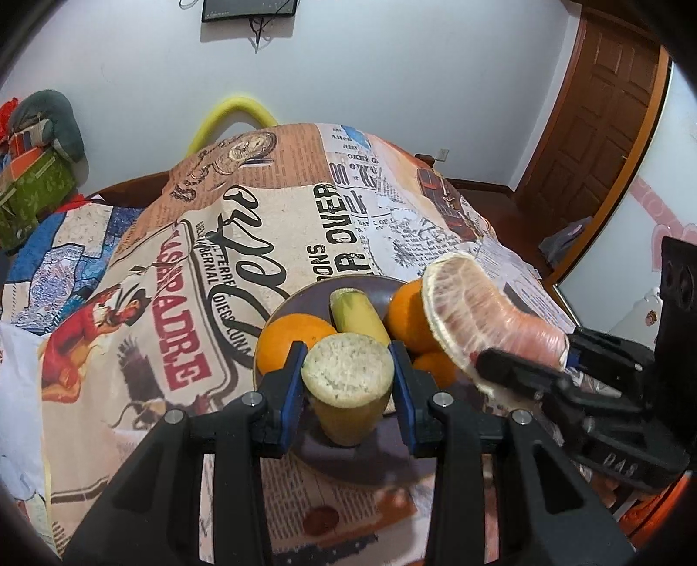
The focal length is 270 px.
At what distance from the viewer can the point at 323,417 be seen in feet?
0.343

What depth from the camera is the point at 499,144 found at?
63.11 inches

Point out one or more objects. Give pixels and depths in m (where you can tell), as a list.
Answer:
- dark round plate (301, 300): 0.236 m
- tablecloth (261, 227): 0.338 m
- wooden door (600, 122)

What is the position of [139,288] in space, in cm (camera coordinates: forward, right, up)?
(23.3, -23.6, -0.7)

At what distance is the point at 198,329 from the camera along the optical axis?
0.696ft

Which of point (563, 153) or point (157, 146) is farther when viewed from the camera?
point (563, 153)

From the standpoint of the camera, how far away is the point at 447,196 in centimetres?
52.4

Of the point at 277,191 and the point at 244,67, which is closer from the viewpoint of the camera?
the point at 277,191

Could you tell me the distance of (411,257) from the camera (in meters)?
0.335

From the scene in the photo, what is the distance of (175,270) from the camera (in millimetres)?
246

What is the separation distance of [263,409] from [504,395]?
0.118 meters

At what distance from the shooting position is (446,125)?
4.588ft

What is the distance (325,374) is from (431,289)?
0.091 meters

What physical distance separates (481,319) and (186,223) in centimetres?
38.3

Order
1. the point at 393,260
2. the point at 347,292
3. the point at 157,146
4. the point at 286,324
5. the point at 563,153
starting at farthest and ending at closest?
the point at 563,153
the point at 157,146
the point at 393,260
the point at 347,292
the point at 286,324

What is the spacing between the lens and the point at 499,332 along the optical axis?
0.424 ft

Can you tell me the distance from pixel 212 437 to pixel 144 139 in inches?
57.81

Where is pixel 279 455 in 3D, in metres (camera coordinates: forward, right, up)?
(0.066, -0.021, -0.052)
